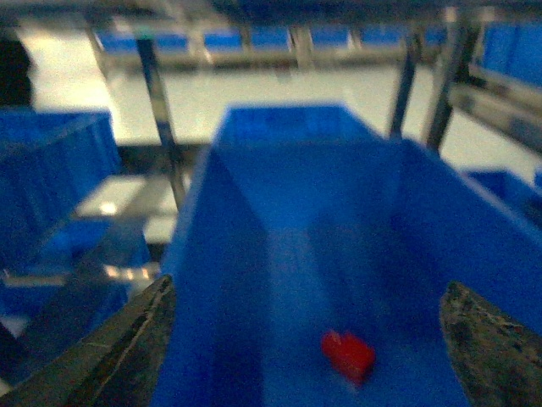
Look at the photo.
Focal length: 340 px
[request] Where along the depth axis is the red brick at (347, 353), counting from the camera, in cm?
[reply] 36.9 cm
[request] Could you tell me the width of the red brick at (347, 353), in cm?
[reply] 4.4 cm
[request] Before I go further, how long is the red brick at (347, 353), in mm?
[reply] 62 mm
